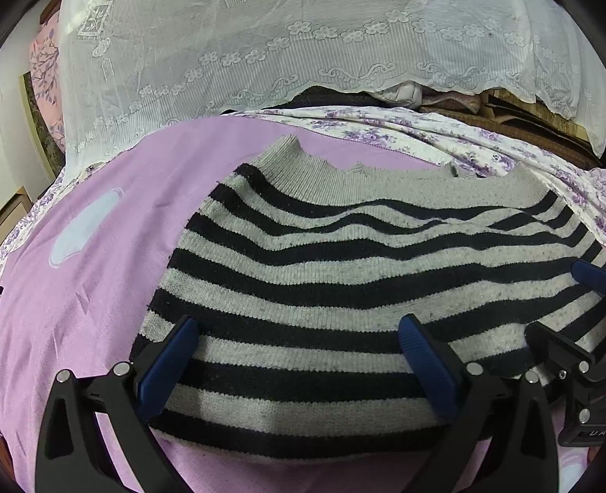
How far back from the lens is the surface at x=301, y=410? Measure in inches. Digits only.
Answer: 3.0
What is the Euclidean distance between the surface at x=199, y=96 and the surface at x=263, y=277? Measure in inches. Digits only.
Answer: 23.7
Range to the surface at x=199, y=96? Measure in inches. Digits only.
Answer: 19.8
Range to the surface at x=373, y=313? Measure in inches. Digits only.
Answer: 4.5
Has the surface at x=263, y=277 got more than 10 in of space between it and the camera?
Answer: No.
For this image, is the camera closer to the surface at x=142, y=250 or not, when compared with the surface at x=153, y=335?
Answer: No.
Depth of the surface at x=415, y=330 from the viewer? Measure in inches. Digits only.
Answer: 3.5
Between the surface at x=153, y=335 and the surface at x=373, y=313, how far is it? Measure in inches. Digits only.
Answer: 4.4
